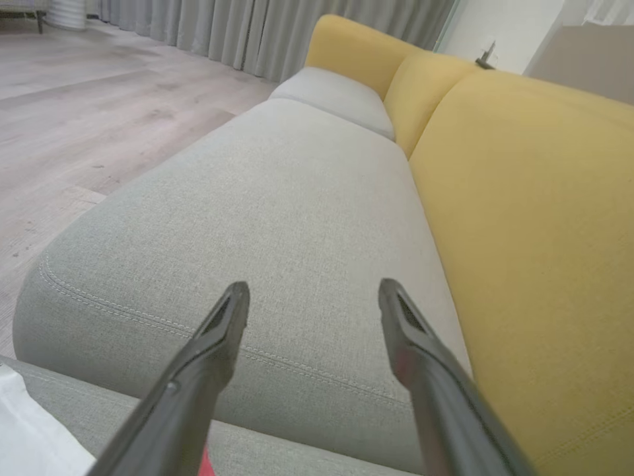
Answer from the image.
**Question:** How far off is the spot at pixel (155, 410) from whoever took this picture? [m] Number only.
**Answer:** 0.062

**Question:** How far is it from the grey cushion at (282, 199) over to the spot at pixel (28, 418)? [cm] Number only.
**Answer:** 41.5

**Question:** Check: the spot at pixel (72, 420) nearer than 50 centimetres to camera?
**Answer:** Yes.

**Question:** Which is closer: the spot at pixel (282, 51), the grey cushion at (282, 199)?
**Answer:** grey cushion at (282, 199)

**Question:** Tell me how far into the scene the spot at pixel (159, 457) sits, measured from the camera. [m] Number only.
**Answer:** 0.056

